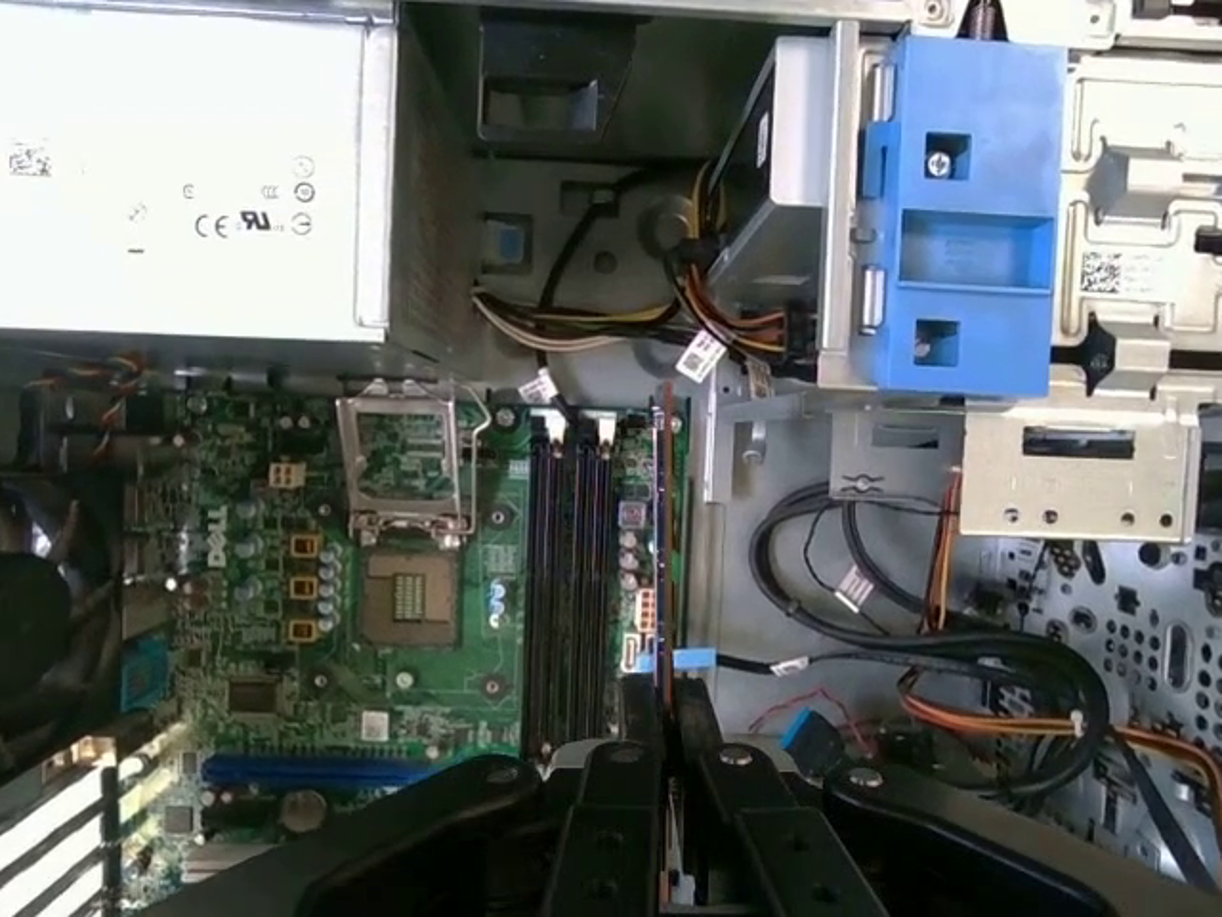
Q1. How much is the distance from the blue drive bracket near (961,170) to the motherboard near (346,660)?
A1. 293 mm

